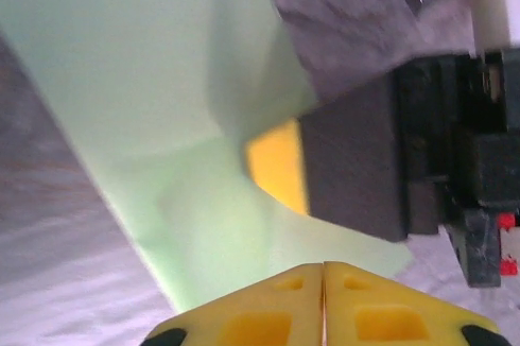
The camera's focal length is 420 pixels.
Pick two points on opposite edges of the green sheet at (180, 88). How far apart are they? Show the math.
True size ≈ 9.7 cm
Edges: (71, 144), (286, 36)
Size in the image = √((286 - 71)² + (144 - 36)²) = 241 px
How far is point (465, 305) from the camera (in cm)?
25.9
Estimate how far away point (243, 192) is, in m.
0.18
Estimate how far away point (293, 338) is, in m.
0.06
